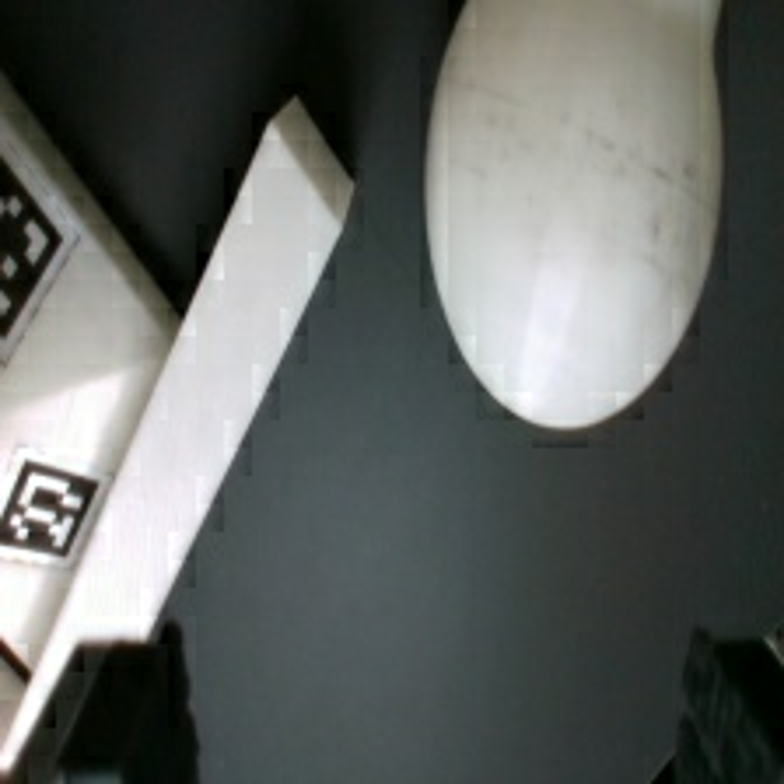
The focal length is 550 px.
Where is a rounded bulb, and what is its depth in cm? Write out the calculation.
Pixel: (561, 211)
Opposite edges: (428, 215), (715, 215)
Apparent size = 715 - 428 = 287 px
Physical size ~ 5.2 cm
Depth = focal length * physical size / apparent size = 550 * 5.2 / 287 = 10.0 cm
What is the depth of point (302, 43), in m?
0.14
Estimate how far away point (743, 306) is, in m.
0.16
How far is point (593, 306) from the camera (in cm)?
9.6
